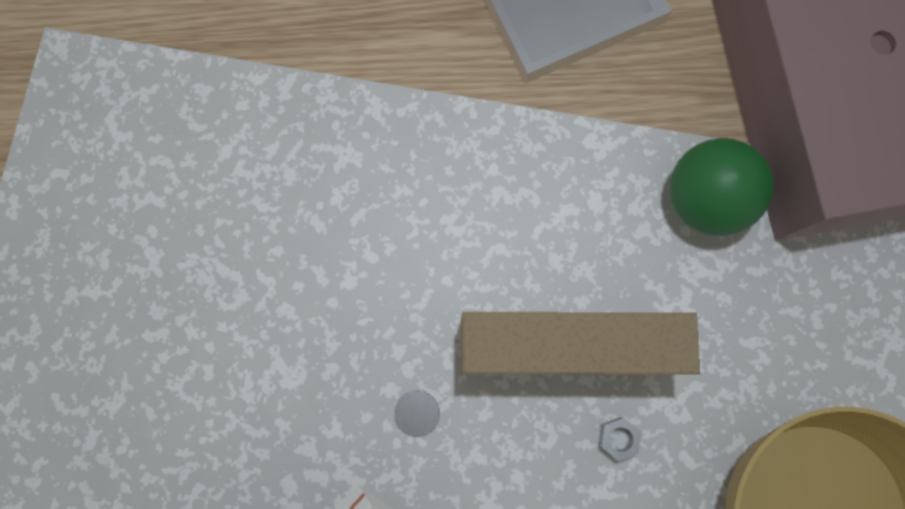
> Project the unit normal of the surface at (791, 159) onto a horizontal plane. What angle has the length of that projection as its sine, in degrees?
90°
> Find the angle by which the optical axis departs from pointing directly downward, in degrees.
9°
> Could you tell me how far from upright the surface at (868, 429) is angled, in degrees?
16°
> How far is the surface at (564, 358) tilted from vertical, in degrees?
90°
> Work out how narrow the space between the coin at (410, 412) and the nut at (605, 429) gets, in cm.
7.1 cm
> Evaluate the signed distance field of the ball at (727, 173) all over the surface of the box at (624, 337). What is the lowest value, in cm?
3.9 cm
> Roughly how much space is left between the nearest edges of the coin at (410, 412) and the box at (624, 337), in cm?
1.6 cm
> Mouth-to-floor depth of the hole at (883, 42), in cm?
0.4 cm
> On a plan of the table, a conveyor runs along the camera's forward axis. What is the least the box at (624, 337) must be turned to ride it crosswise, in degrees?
0°
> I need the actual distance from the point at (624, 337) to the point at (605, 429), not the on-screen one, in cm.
5.4 cm
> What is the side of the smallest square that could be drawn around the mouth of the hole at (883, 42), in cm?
1.1 cm
